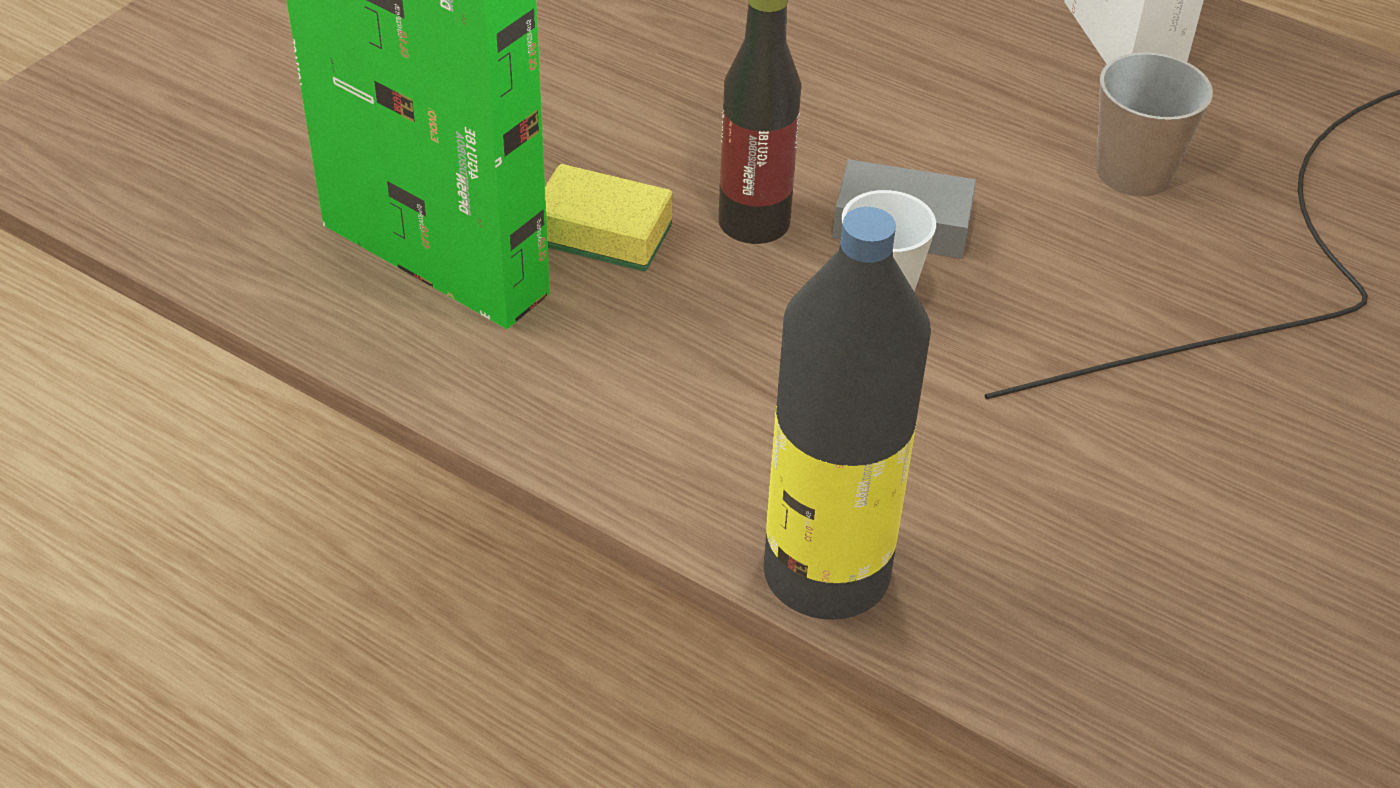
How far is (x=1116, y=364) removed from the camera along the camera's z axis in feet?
4.536

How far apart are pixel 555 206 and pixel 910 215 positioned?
0.283m

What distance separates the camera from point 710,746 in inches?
76.13

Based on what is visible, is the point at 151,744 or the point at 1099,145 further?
the point at 151,744

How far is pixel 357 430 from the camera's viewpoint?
2240 mm

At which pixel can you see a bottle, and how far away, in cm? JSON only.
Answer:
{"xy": [845, 425], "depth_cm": 107.4}

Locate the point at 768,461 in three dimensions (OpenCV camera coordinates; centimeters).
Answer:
(5.0, 4.9, 130.8)

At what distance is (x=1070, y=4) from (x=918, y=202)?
43.7 cm

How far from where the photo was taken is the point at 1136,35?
1592 millimetres

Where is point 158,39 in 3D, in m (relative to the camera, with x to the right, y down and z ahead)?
(-0.496, -0.324, 1.650)

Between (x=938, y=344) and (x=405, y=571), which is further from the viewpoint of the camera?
(x=405, y=571)

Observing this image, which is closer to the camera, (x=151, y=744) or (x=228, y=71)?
(x=228, y=71)

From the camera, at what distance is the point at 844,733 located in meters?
1.950

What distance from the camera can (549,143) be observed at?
1559 mm

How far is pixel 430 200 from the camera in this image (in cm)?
135.7

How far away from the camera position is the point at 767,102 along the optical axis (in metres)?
1.373

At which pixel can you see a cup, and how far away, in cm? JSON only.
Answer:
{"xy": [1143, 139], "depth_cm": 147.5}

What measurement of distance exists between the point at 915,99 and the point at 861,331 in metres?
0.632

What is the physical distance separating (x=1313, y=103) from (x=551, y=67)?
689 millimetres
